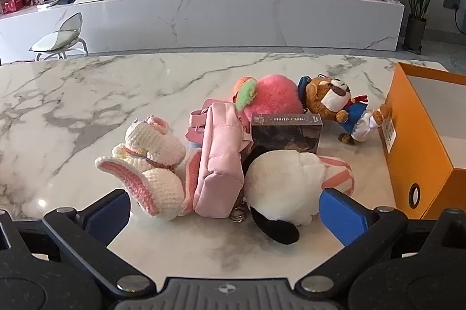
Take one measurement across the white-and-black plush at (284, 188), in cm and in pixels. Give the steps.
True size: about 9.1 cm
Endpoints: (252, 216), (323, 156)
Apparent size = sqrt((323 - 252)^2 + (216 - 156)^2) = 93 px
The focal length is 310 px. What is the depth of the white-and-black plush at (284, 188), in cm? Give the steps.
Distance from the camera = focal length * true size / apparent size = 310 * 9.1 / 93 = 30.3 cm
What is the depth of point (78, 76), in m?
0.586
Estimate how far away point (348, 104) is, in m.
0.391
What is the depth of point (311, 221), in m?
0.314
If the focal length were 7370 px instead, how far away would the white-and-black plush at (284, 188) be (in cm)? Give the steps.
Distance from the camera = focal length * true size / apparent size = 7370 * 9.1 / 93 = 721.2 cm
